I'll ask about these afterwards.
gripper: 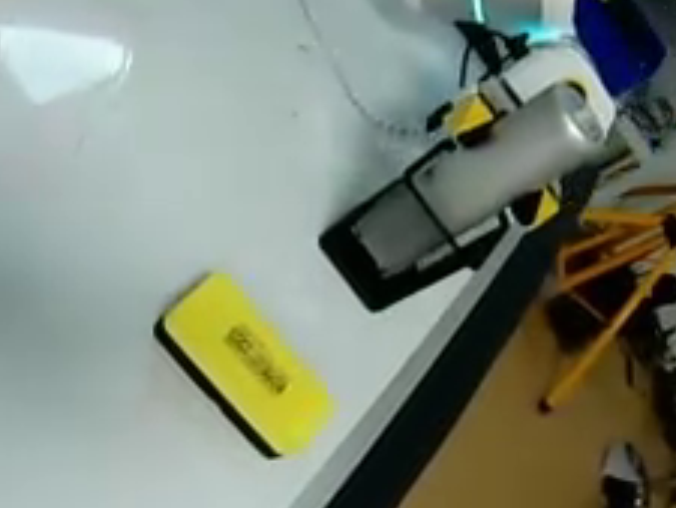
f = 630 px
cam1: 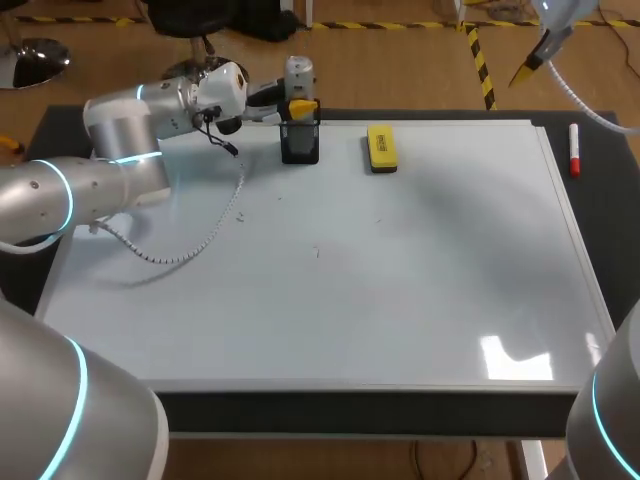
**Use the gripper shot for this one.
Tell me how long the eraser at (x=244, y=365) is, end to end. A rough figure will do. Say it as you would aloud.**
Eleven centimetres

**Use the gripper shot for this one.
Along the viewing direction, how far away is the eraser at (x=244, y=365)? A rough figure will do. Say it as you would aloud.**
Thirty-six centimetres

